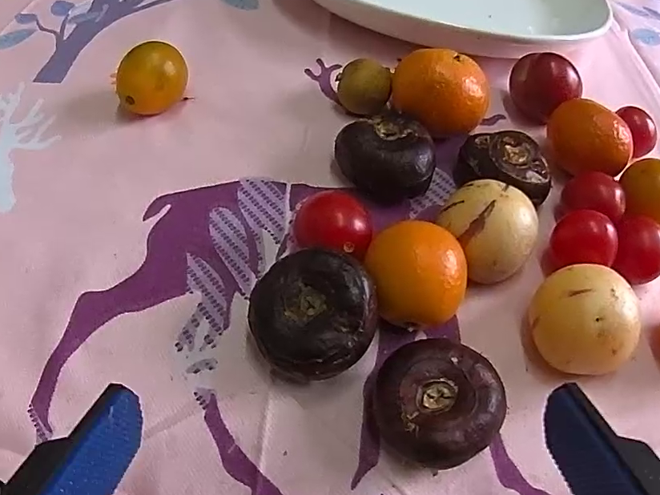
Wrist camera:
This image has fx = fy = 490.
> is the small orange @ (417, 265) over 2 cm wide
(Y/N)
Y
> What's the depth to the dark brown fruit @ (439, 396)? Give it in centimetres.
I'd say 14.1 cm.
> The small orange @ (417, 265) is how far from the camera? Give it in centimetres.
Approximately 15.5 cm.
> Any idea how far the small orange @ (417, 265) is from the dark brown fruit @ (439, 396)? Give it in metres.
Close to 0.042 m.
